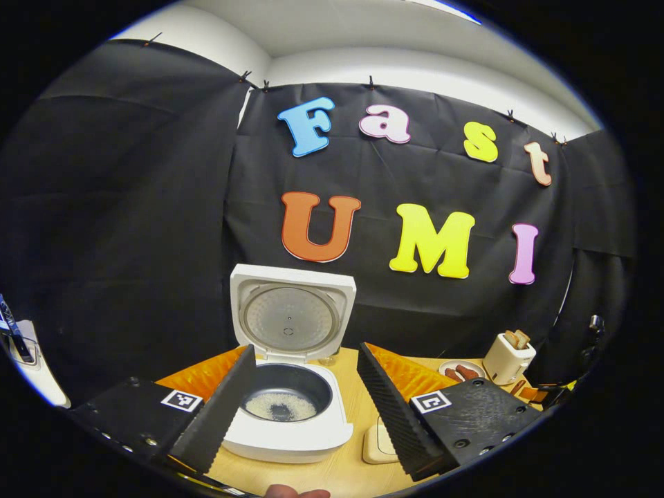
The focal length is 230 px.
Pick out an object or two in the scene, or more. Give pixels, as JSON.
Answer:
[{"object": "cream dish", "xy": [377, 446]}, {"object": "white rice cooker", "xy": [289, 432]}]

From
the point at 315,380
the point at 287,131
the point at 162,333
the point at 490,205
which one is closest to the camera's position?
the point at 315,380

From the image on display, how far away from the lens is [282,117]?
2.733 feet

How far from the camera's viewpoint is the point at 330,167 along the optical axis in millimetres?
819

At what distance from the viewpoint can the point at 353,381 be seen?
518 millimetres

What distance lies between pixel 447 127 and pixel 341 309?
91.7 cm

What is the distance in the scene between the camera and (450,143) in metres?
0.72

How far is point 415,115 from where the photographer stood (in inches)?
29.30

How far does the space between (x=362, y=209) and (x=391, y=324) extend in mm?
509

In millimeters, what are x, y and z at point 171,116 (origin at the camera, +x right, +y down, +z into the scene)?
(-553, -542, 486)

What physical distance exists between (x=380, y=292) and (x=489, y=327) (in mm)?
547

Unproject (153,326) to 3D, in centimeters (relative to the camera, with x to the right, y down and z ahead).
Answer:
(-61.8, 30.8, 53.9)

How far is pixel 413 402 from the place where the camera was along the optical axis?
2.58 inches

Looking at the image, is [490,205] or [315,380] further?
[490,205]

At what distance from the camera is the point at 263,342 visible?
0.41 meters

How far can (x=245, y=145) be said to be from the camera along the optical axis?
841 mm

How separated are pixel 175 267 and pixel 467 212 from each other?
1.11 meters

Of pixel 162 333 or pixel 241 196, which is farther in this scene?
pixel 241 196
